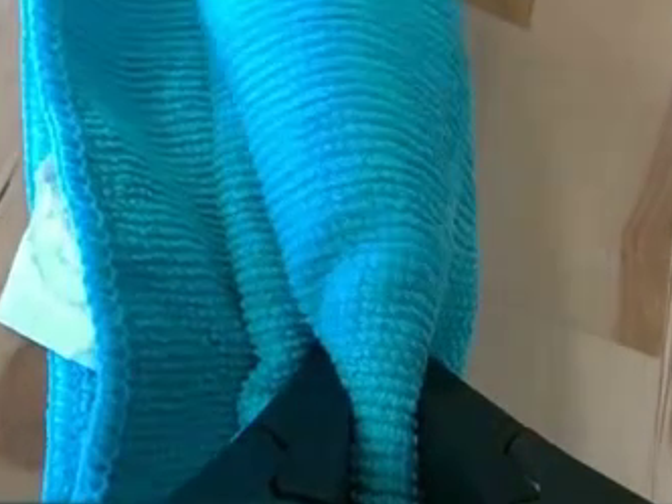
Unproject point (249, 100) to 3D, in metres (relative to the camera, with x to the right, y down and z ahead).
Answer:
(-0.015, -0.027, 0.117)

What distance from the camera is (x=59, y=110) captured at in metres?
0.110

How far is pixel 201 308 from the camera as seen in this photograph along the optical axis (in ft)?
0.360

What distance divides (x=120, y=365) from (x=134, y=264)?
17 mm

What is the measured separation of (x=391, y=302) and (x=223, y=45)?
5.9cm

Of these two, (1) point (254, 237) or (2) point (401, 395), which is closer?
(2) point (401, 395)

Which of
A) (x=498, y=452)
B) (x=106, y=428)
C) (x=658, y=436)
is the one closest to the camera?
(x=498, y=452)

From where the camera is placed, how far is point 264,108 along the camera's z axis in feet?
0.376

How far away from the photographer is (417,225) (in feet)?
0.350

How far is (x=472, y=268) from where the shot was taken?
11.9 centimetres

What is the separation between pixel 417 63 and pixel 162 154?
4.8 cm

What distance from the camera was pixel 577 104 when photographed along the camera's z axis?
13.6cm

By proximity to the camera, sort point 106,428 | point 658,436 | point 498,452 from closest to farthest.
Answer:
point 498,452, point 106,428, point 658,436

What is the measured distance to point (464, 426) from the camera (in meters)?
0.076

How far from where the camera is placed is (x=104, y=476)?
0.324ft

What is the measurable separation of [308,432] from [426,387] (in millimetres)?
20

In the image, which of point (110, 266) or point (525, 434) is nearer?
point (525, 434)

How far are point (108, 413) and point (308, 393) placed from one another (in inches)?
1.45

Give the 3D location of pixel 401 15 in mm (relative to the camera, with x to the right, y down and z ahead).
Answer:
(12, -43, 120)

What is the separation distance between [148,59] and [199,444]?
2.77 inches

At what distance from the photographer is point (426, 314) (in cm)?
10.1

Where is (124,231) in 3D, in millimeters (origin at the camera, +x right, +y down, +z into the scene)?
(-35, -3, 108)

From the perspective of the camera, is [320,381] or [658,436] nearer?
[320,381]
